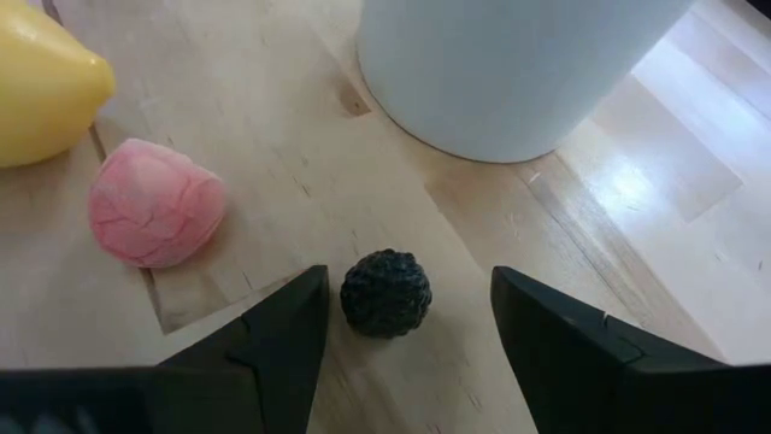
> What's the move from fingertips to the yellow lemon, per gripper axis? In centimetres, please. Reply in plain English.
Travel 9.0 centimeters to the left, 5.3 centimeters up and 0.5 centimeters forward.
> How should I move — left/right, up/down — so the gripper aims at the white plant pot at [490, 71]? In centimetres, please. Reply in plain English.
Move 2.0 centimeters to the right and 5.5 centimeters up to align with the white plant pot.
> For alignment with the dark round berry, what lateral step should the arm take? In centimetres, please. Reply in plain English.
Maybe 1.0 centimeters to the left.
> Where along the depth axis is the white plant pot, counting from the camera? In centimetres, please. Reply in plain English.
Roughly 11.2 centimeters from the viewpoint.
